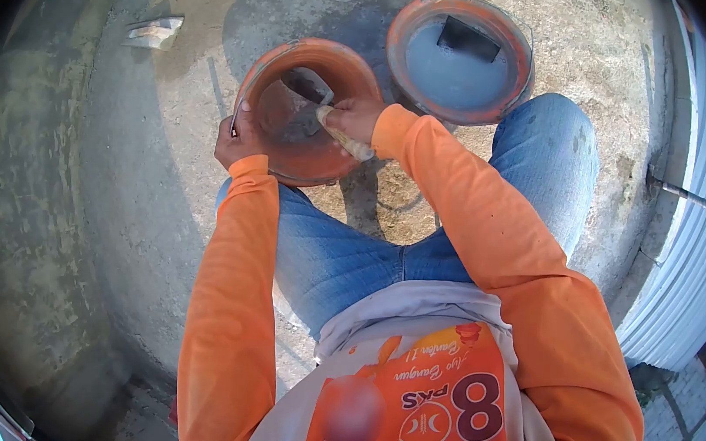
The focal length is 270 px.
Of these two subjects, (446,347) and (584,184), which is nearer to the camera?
(446,347)

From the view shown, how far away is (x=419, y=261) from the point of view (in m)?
0.343

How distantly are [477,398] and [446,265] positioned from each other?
19.2cm

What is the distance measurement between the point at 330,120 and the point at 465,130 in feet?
1.164

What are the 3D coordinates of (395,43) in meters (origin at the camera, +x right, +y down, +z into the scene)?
(0.069, -0.292, 0.362)

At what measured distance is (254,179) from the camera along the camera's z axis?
341 millimetres

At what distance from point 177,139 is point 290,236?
0.575 m

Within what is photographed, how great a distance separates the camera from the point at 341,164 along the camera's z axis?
0.482 metres

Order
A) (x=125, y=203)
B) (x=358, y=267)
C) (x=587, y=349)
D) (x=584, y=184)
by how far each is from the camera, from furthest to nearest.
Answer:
(x=125, y=203) > (x=358, y=267) > (x=584, y=184) > (x=587, y=349)

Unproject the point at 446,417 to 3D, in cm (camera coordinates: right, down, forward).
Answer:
(6.9, 14.1, 14.6)

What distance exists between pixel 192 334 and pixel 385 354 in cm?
20.5

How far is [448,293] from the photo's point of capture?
28.8cm

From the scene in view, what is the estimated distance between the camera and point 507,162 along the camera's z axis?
28.5 centimetres

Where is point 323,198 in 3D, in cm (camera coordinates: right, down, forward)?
(-7.1, -5.4, 63.3)

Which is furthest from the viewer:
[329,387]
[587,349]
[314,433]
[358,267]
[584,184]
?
[358,267]

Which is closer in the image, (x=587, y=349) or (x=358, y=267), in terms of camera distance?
(x=587, y=349)

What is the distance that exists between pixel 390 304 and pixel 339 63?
38.7cm

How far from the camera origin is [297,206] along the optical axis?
404mm

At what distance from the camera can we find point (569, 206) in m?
0.239

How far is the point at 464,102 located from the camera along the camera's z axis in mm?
426

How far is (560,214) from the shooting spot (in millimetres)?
245

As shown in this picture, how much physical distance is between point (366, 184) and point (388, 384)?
471mm
